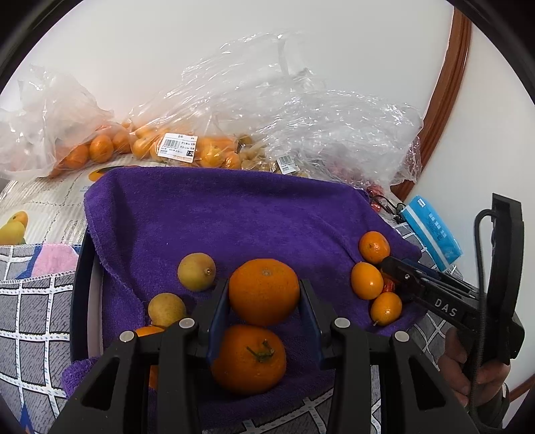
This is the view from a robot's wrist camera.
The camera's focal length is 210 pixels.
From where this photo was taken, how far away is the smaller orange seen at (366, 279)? about 17.0 cm
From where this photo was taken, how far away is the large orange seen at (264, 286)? about 10.0 cm
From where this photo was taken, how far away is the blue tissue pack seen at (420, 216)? about 31.7 cm
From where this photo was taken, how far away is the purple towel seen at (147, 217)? about 16.7 cm
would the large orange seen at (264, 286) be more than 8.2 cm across no
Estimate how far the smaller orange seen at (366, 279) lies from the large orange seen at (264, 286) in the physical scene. about 11.9 cm
